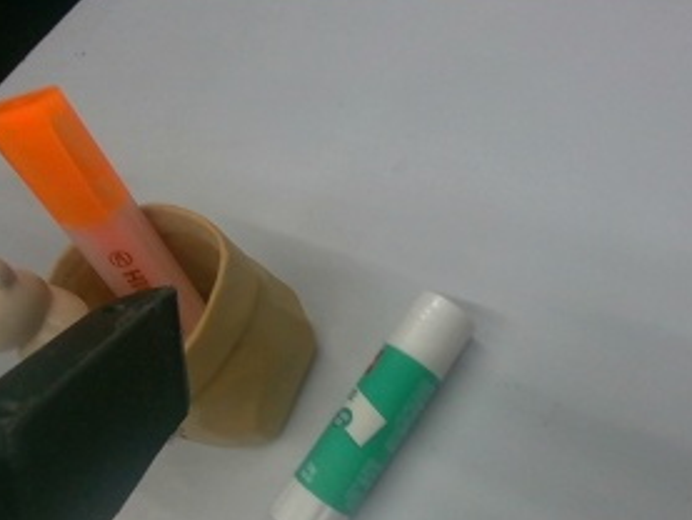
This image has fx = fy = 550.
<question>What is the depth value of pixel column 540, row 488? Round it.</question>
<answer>around 0.18 m</answer>
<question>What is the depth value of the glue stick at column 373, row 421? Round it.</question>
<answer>around 0.19 m</answer>
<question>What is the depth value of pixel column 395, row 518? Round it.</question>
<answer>around 0.19 m</answer>
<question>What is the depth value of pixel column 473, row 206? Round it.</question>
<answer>around 0.24 m</answer>
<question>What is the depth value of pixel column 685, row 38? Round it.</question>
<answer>around 0.25 m</answer>
